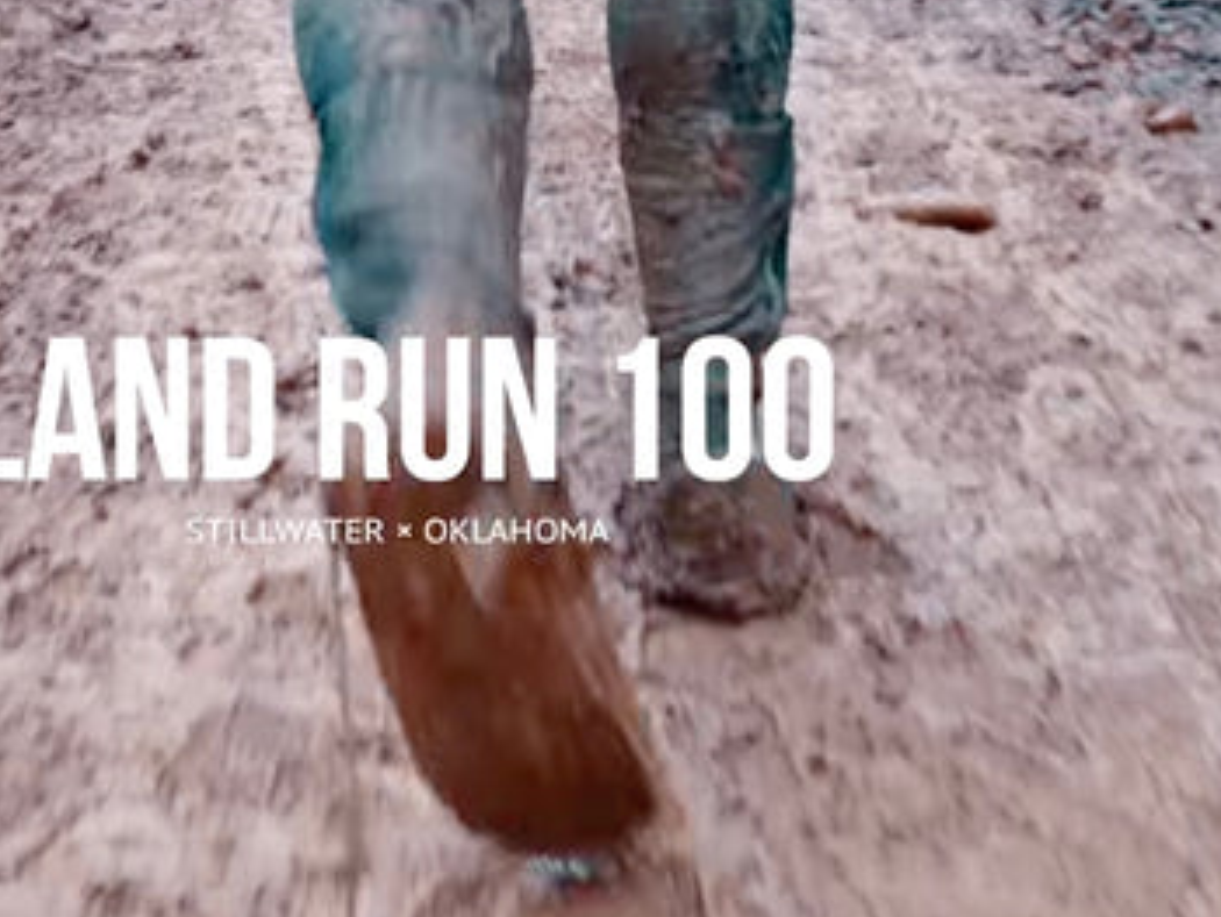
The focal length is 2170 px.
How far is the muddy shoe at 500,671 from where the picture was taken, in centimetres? The muddy shoe at 500,671 sits about 113.6 centimetres away.
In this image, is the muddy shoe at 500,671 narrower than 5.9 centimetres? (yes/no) No
